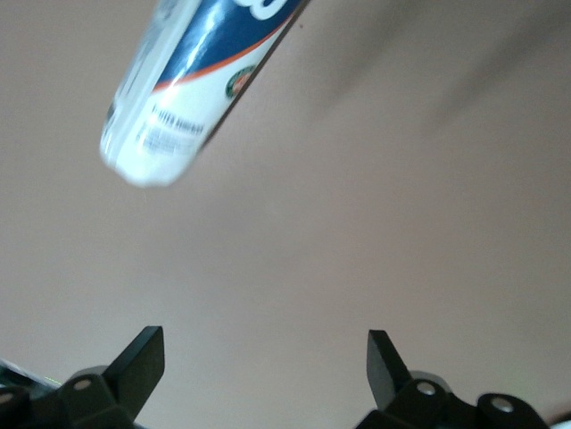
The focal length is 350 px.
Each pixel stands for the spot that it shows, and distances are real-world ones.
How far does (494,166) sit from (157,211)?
0.337 meters

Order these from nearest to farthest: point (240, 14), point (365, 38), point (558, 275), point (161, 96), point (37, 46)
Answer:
point (240, 14) < point (161, 96) < point (365, 38) < point (37, 46) < point (558, 275)

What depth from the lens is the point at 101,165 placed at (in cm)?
35.6

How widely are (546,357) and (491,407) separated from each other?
0.451 m

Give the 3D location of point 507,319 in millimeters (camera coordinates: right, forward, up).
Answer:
(258, 404, -119)

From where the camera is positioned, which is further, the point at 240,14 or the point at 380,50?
the point at 380,50

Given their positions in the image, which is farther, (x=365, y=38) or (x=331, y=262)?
(x=331, y=262)

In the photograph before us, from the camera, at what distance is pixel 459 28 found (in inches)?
9.75

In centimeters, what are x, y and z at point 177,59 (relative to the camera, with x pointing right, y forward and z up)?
(-6.9, 21.4, 9.9)

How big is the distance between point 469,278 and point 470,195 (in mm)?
107

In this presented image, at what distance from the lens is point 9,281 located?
488 mm

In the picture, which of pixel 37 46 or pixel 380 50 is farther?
pixel 37 46

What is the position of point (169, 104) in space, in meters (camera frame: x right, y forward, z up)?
(-0.080, 0.233, 0.077)

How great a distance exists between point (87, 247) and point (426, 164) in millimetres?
400

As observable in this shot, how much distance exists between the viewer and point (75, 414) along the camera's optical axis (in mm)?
85

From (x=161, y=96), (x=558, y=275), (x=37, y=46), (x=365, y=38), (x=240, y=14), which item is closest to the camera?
(x=240, y=14)

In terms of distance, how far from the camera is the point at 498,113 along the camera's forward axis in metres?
0.277

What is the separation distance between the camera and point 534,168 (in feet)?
0.977

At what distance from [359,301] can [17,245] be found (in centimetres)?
44.2

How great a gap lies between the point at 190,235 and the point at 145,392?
0.914 ft

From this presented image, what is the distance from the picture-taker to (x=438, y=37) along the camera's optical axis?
25.3 cm

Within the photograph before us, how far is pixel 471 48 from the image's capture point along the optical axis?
25.4 cm

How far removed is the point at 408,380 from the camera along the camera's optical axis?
106 mm
